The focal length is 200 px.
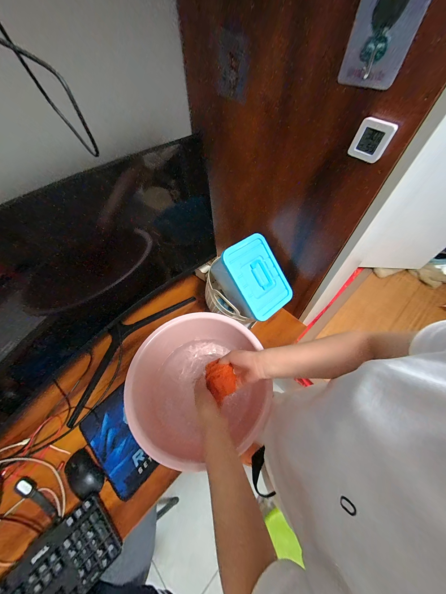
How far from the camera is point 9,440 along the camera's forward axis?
55.2 cm

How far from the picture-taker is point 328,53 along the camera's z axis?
27.4cm

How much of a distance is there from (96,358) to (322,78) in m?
0.854

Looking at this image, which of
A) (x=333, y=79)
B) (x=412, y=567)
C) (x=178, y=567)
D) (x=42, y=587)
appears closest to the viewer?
(x=412, y=567)

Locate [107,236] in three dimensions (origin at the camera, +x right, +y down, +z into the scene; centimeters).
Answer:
(-37.2, -19.4, 64.6)

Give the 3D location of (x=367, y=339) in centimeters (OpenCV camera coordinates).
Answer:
(25.3, 7.4, 35.7)

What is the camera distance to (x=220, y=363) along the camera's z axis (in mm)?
476

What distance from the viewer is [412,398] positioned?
0.649ft

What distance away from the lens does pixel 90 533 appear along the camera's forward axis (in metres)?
0.437

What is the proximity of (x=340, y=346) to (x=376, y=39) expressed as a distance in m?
0.424

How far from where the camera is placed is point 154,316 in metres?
0.754

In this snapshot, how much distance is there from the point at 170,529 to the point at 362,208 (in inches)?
68.46

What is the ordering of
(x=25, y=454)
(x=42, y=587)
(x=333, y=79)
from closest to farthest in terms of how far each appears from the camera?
(x=333, y=79)
(x=42, y=587)
(x=25, y=454)

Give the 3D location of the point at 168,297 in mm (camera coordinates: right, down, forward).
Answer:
(-215, 2, 784)

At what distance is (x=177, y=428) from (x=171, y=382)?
116 millimetres

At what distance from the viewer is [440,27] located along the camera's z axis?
9.53 inches

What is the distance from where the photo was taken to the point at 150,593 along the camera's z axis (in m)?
0.552

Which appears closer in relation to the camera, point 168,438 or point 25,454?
point 168,438

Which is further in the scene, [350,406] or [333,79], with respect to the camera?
[333,79]

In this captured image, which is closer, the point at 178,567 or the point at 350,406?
the point at 350,406

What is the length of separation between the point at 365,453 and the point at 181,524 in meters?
1.479

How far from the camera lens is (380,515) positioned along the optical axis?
161mm

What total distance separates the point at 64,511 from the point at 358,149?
3.064ft
